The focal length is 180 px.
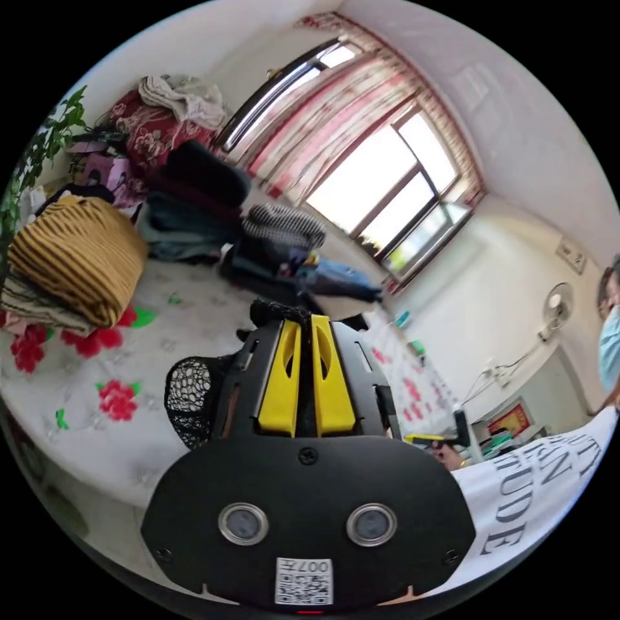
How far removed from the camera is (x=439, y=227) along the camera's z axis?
250.7cm

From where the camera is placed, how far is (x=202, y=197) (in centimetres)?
54.4

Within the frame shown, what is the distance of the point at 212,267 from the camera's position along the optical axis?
2.747ft

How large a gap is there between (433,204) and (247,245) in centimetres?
327.9

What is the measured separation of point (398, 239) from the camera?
2.704 metres

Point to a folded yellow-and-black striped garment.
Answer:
(70, 258)

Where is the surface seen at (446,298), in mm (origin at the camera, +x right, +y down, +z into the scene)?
(1986, -263, 2248)

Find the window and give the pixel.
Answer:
(380, 193)

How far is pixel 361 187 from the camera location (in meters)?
2.144

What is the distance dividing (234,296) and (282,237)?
1.132 feet

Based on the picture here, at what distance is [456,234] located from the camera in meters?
2.215

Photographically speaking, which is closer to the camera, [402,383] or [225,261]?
[225,261]

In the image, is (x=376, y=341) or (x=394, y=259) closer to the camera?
(x=376, y=341)

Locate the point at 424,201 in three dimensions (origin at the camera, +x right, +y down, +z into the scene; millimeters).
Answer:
(1893, -1921, 2349)

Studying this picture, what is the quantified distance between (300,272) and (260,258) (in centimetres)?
19.7

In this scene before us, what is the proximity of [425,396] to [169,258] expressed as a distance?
2079mm

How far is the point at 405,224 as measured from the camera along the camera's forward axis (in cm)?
260.9

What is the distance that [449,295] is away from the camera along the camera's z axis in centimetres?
222.4

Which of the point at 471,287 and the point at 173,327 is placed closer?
the point at 173,327
